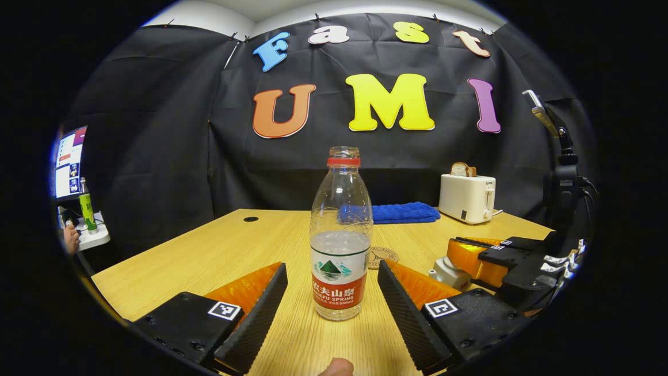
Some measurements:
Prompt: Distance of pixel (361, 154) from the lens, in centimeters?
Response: Maybe 66.6 centimeters.

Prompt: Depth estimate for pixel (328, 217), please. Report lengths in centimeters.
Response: Around 15.1 centimeters.

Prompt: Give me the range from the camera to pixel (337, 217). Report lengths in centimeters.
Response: Roughly 15.0 centimeters from the viewpoint.

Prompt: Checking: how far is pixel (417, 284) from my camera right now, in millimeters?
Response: That's 96 millimeters.

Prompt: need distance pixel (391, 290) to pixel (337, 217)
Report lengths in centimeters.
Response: My estimate is 7.9 centimeters.

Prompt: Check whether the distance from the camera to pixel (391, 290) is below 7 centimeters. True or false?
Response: false

